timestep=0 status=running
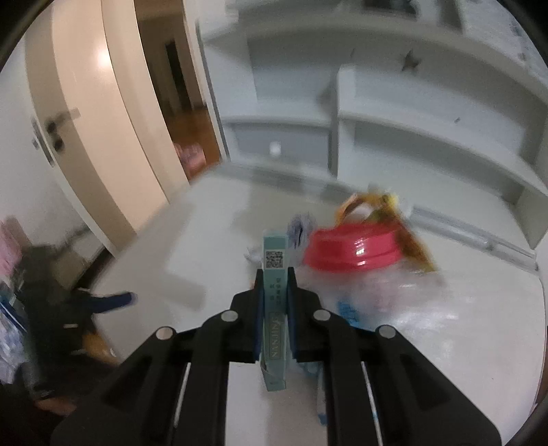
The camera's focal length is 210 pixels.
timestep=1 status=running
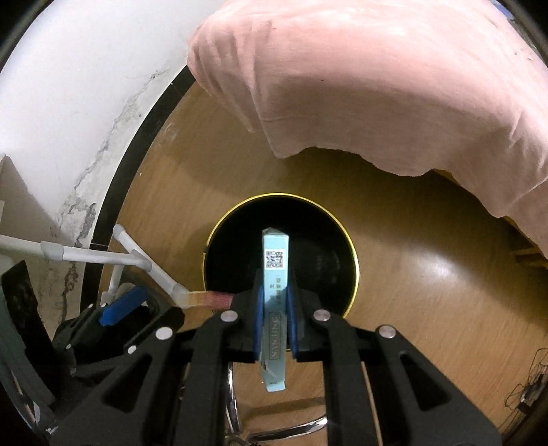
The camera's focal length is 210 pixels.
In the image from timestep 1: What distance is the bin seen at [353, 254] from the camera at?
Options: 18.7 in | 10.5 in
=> 10.5 in
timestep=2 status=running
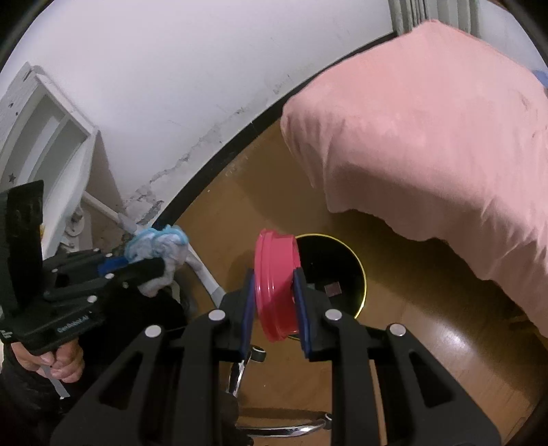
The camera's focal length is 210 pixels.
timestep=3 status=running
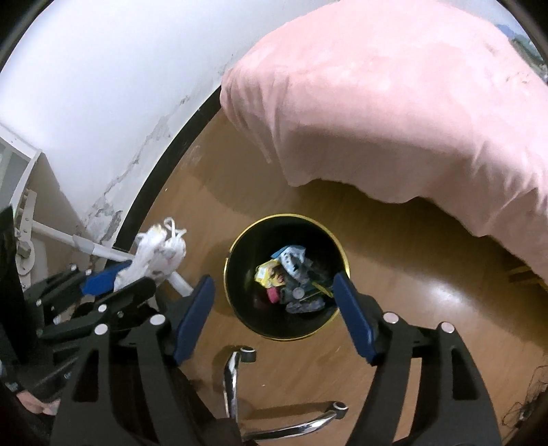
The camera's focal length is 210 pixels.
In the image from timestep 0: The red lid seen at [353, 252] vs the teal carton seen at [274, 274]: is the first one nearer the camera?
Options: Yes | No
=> No
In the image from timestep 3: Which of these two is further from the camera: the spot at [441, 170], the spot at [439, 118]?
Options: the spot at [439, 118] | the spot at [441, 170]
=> the spot at [441, 170]
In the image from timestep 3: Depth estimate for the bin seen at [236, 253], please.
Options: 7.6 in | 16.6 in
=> 16.6 in
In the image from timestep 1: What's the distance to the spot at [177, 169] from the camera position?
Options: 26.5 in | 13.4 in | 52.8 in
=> 26.5 in
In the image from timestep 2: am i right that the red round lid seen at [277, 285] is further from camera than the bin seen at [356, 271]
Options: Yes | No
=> No
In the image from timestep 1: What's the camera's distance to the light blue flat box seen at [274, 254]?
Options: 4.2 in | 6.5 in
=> 4.2 in
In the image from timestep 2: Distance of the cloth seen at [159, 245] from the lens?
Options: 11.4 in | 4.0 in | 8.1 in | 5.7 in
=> 5.7 in
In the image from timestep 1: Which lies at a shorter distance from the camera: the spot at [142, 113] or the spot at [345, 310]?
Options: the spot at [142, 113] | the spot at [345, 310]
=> the spot at [345, 310]
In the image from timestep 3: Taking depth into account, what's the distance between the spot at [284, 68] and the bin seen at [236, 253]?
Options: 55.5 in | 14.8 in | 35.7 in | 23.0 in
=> 14.8 in
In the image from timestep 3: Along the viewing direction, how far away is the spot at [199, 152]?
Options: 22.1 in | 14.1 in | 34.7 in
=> 34.7 in
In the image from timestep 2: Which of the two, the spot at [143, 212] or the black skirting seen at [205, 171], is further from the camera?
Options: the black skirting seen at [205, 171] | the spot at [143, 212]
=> the black skirting seen at [205, 171]
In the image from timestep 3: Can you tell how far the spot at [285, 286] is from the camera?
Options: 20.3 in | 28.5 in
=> 20.3 in
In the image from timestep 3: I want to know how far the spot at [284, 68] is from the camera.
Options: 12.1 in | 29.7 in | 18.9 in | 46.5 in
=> 12.1 in
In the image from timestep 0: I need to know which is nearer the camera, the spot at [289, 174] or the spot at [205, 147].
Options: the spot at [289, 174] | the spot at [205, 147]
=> the spot at [289, 174]
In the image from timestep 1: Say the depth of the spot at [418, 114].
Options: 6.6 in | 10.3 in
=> 6.6 in
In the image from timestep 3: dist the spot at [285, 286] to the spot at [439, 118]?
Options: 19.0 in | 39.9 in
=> 19.0 in
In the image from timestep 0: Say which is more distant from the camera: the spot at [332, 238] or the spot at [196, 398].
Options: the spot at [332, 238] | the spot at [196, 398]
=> the spot at [332, 238]
